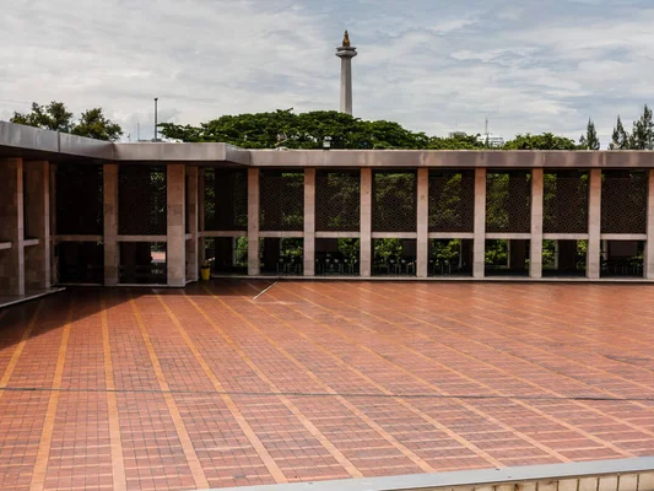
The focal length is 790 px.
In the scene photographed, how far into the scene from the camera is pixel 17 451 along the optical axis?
35.6 ft

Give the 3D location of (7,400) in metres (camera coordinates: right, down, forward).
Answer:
(-5.41, 2.63, 13.44)

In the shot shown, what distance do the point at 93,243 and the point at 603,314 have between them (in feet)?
68.3

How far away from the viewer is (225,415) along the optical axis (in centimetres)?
1262

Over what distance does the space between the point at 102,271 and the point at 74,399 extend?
19.1 metres

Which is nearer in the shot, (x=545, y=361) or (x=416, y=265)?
(x=545, y=361)

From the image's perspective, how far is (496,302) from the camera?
88.4 feet

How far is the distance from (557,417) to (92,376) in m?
8.66

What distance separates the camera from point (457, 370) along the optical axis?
1601cm

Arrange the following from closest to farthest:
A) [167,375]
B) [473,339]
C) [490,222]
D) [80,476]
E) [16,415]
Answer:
[80,476], [16,415], [167,375], [473,339], [490,222]

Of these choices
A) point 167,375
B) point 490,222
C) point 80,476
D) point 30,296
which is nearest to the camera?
point 80,476

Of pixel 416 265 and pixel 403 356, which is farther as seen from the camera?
pixel 416 265

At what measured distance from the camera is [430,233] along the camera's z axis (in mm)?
34293

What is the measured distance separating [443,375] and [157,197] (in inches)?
748

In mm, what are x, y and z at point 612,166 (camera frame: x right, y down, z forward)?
(11919, -3300, 32555)

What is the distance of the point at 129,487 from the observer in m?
9.49

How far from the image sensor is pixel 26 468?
10.2 metres

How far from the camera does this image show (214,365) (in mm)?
16330

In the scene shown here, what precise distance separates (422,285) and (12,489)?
24.5m

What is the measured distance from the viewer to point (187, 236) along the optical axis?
31.9 metres

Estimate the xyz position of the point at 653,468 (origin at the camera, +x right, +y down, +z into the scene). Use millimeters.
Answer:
(4044, 2760, 9665)

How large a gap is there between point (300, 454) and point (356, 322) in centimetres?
1165

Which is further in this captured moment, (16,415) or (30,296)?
(30,296)
